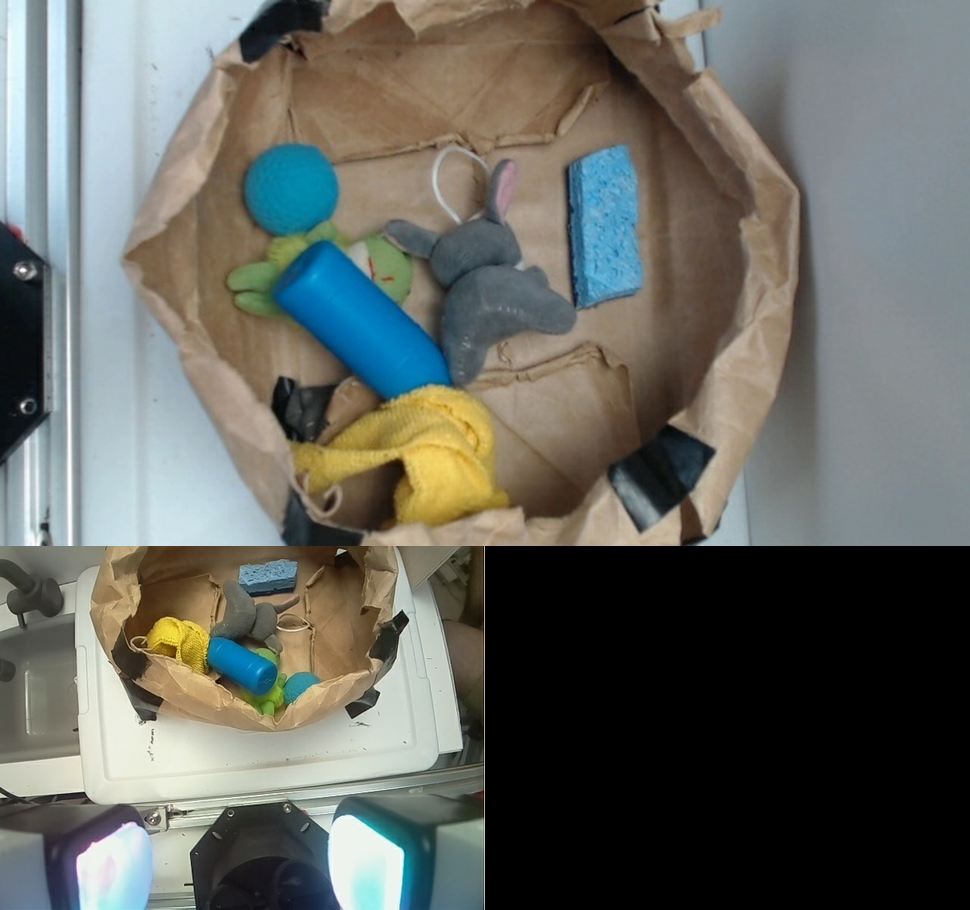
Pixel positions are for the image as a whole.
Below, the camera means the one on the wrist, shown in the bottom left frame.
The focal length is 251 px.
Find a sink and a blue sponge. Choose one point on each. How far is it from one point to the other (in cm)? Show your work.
Sink: pixel (38, 698), depth: about 33.1 cm
Blue sponge: pixel (267, 576), depth: about 26.7 cm
Offset in the image plane: about 33.2 cm
Depth offset = 33.1 - 26.7 = 6.4 cm
Straight-line distance = sqrt(offset in the image plane^2 + depth offset^2) = sqrt(33.2^2 + 6.4^2) = 33.8 cm
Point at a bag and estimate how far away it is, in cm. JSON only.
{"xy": [227, 708], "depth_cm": 15.5}
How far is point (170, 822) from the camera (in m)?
0.273
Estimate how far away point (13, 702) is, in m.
0.329
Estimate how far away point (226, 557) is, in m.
0.283
